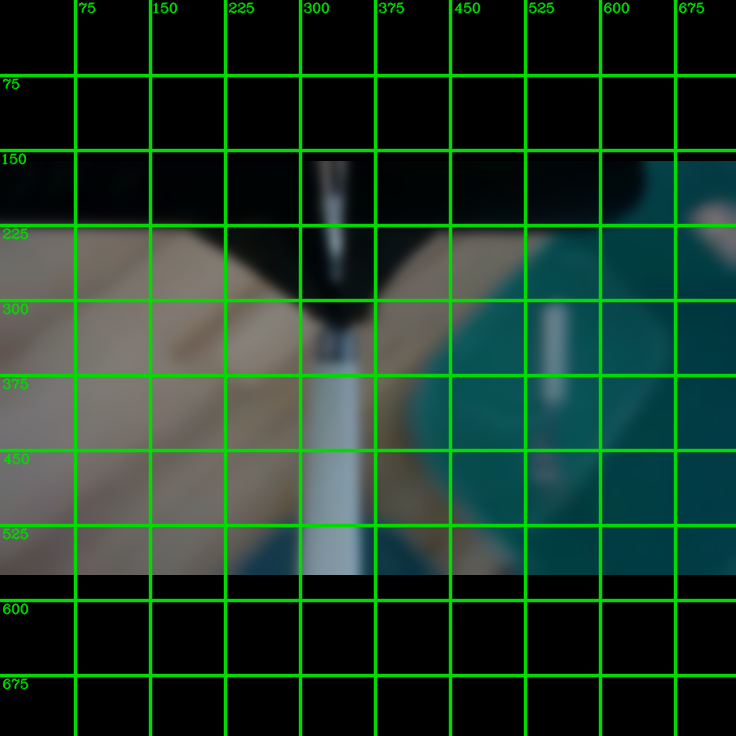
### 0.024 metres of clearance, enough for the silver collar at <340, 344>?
yes

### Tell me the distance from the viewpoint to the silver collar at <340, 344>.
roughly 0.104 metres

